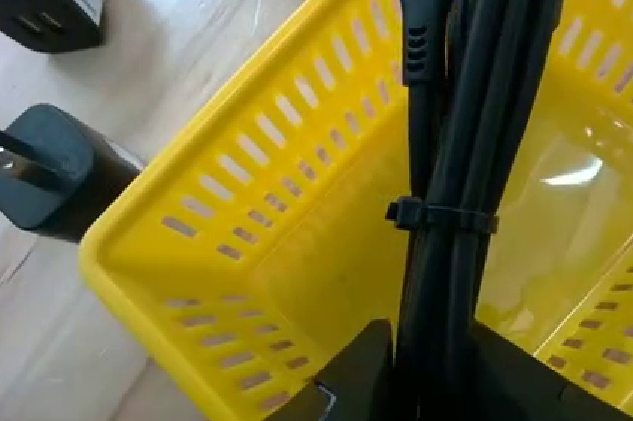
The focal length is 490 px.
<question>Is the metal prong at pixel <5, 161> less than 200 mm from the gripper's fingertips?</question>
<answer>yep</answer>
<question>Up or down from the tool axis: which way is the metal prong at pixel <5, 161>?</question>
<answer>up</answer>
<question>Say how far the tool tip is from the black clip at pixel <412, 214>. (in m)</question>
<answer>0.036 m</answer>
